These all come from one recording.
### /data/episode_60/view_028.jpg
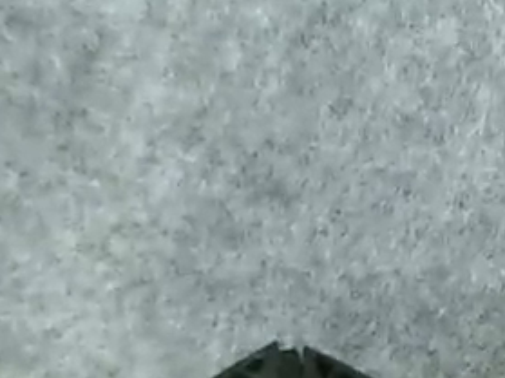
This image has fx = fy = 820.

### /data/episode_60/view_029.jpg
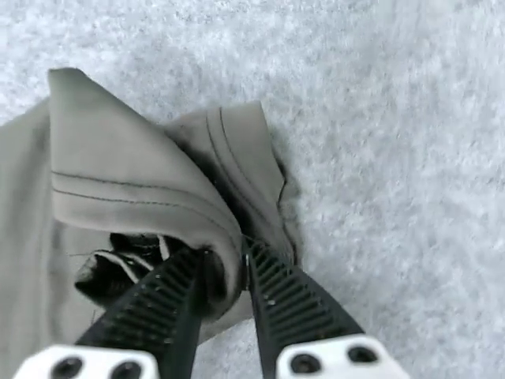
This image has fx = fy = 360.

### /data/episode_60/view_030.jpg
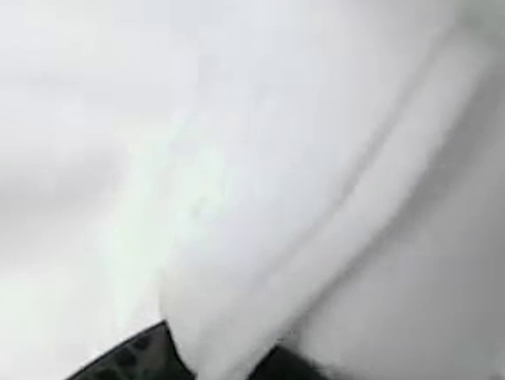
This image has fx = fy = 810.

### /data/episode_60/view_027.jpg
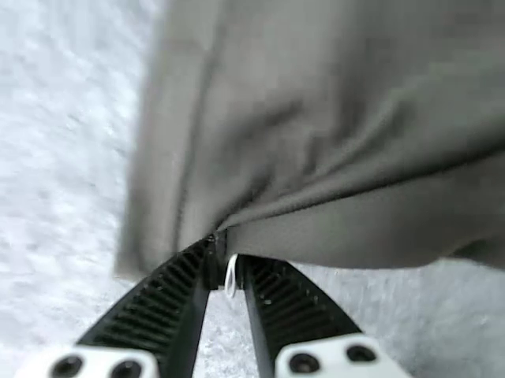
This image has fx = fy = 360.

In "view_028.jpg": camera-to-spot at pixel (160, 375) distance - 14.8 centimetres
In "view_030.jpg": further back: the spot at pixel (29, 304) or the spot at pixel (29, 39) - the spot at pixel (29, 304)
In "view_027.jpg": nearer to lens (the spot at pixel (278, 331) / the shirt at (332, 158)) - the spot at pixel (278, 331)
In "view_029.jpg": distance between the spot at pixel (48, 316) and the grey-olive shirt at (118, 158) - 8.8 centimetres
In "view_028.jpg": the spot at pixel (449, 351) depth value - 16.1 centimetres
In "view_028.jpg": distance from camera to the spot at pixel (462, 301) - 16.2 centimetres
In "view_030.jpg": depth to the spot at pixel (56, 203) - 13.6 centimetres
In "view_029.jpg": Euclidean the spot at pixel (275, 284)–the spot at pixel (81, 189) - 7.5 centimetres
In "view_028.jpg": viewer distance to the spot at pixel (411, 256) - 15.9 centimetres
